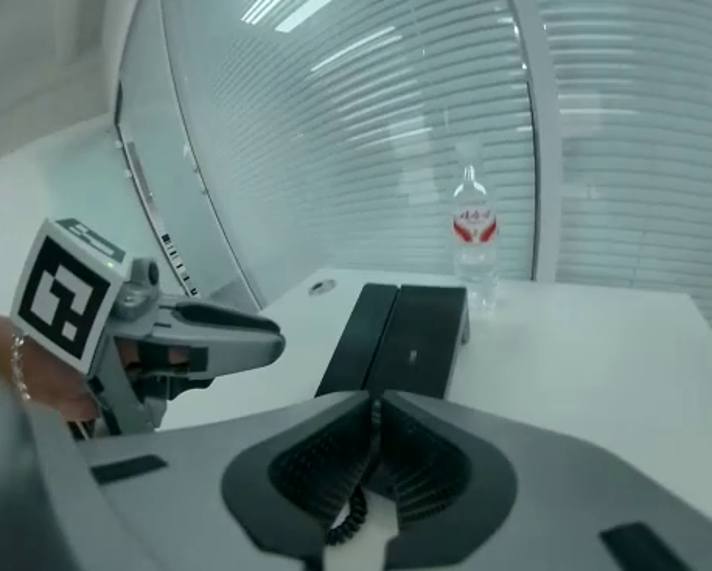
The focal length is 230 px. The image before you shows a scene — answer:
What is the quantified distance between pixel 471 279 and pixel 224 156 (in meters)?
0.84

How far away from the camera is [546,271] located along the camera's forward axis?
0.32m

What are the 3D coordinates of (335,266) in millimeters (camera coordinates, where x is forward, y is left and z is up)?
(665, 60, 53)

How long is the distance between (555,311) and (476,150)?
0.833 feet

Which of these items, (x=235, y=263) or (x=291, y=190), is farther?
(x=235, y=263)

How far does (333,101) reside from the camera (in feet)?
1.35

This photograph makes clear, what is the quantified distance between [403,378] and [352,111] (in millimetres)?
478

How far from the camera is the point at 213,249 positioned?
103.9cm

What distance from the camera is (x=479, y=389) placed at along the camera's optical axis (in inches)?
9.07

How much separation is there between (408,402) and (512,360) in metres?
0.23

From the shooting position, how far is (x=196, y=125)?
27.11 inches

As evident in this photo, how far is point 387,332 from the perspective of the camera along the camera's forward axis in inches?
8.91

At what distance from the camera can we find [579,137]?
0.700ft

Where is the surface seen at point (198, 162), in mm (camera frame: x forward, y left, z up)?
(801, 643, 483)

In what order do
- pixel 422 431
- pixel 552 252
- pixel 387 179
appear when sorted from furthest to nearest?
pixel 387 179, pixel 552 252, pixel 422 431

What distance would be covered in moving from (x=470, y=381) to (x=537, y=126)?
36.1 centimetres

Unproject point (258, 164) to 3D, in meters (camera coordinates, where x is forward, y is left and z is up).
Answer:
(0.622, 0.288, 0.348)

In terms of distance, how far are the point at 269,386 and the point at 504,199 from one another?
488 mm

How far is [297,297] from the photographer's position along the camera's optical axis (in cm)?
54.6

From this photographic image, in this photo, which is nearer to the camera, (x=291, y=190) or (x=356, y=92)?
(x=356, y=92)

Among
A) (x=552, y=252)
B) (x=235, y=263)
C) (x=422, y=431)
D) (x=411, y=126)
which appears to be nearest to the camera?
(x=422, y=431)

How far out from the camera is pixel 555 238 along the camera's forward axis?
0.932 feet

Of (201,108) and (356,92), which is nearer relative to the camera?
(356,92)
